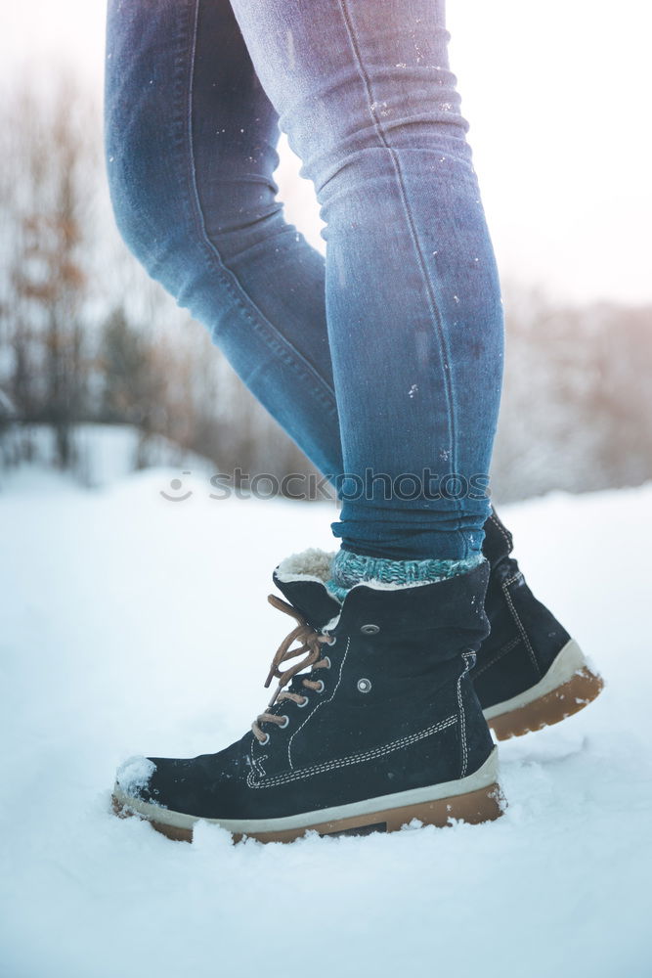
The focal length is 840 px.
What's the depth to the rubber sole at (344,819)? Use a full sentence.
From the viewpoint of this photo, the rubber sole at (344,819) is 60.6 cm away.
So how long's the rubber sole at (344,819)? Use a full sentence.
Physically, the rubber sole at (344,819) is about 27.9 cm in length.
